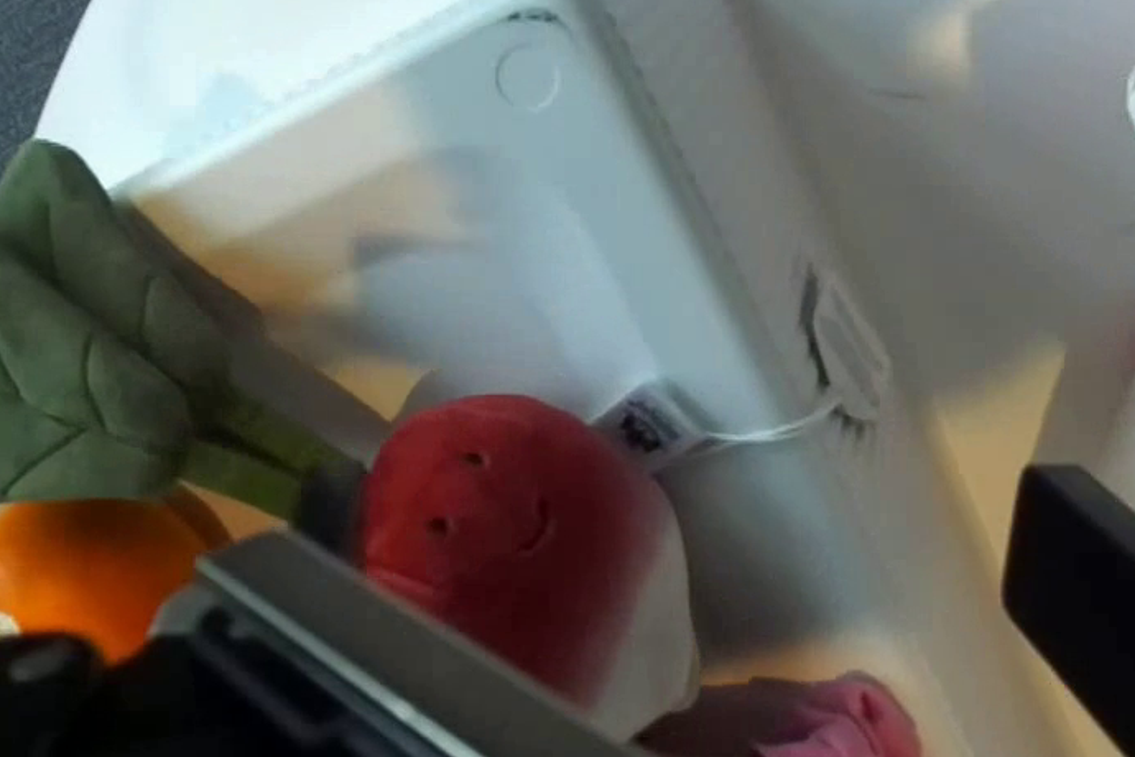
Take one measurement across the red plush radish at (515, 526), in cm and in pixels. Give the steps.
Physical size ≈ 7.8 cm
Edge pixels: (387, 443), (693, 641)
Apparent size = √((693 - 387)² + (641 - 443)²) = 364 px
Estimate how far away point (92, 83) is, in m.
0.46
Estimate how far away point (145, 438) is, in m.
0.25
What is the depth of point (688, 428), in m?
0.27
